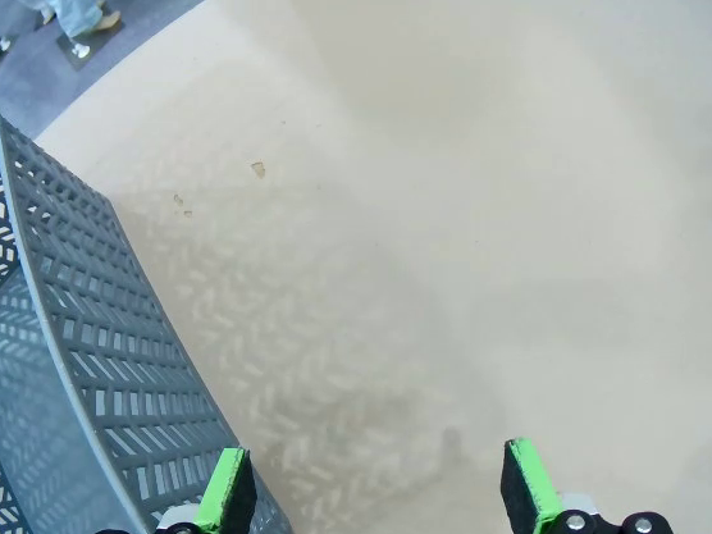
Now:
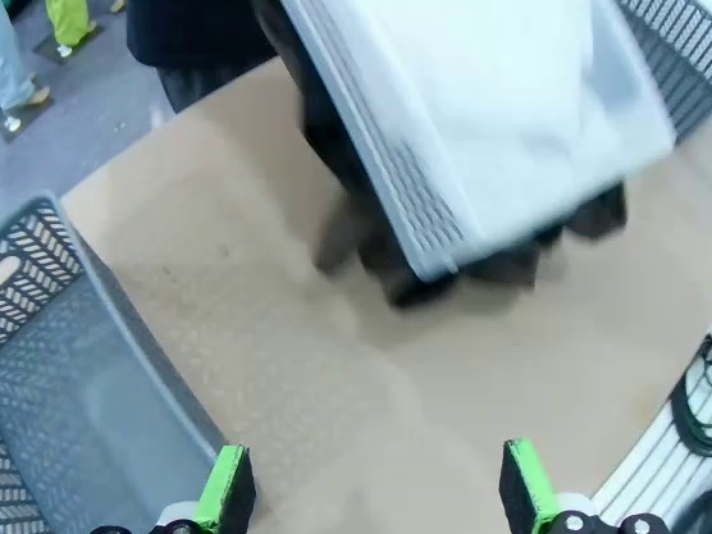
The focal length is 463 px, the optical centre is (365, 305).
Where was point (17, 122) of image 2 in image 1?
[85, 48]
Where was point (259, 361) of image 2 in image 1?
[302, 342]
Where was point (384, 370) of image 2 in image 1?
[500, 370]
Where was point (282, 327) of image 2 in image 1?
[341, 289]
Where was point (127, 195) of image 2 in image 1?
[137, 99]
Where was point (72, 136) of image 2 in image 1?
hidden
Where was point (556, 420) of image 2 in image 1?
out of view
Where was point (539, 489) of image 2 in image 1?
on the gripper
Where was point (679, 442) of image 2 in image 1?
out of view
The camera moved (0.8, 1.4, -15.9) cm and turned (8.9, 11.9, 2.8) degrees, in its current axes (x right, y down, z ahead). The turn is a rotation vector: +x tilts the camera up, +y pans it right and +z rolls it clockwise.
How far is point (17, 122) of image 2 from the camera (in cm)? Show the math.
Same point in image 1: (85, 48)
Lens distortion: too large to triangulate
Estimated depth ≈ 151.1 cm
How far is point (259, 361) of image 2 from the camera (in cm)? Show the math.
Same point in image 1: (302, 342)
Lens distortion: small
With the camera's turn undone = (302, 342) rotated by (-8.9, -11.9, -2.8) degrees = (200, 426)
Disparity in y = 426 - 361 = 65 px
Pixels from centre = 426 - 305 = 121 px
Depth = (focal length · move down - pixels from centre · move ahead) / disparity = (463 · 1.4 - 121 · (-15.9)) / 65 = (648.2 - (-1923.9)) / 65 = 2572.1 / 65 = 39.6 cm
